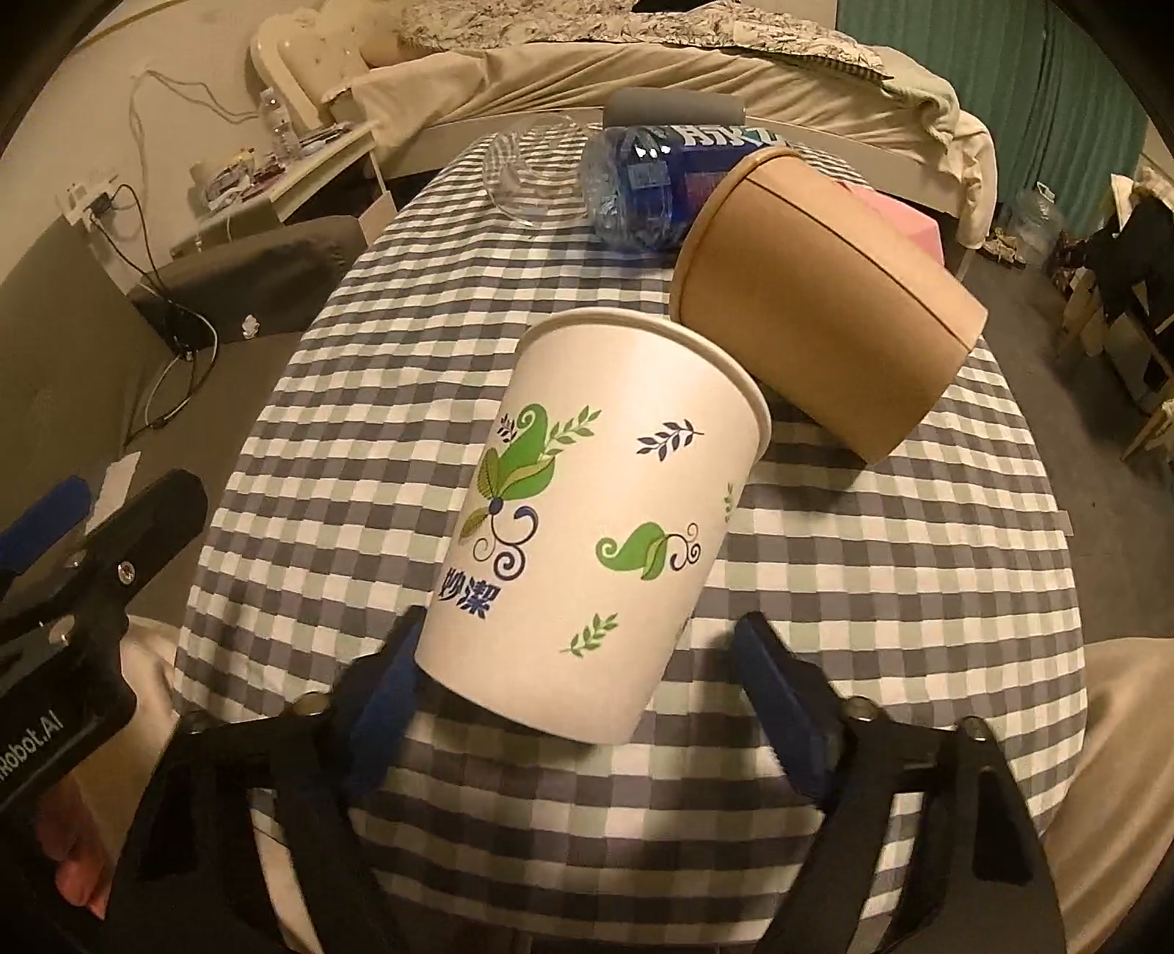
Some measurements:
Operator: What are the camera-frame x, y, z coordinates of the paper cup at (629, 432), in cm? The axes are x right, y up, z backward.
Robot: (0.8, 1.1, -8.4)
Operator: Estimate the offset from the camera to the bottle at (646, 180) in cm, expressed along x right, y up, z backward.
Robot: (2.7, 14.1, -16.9)
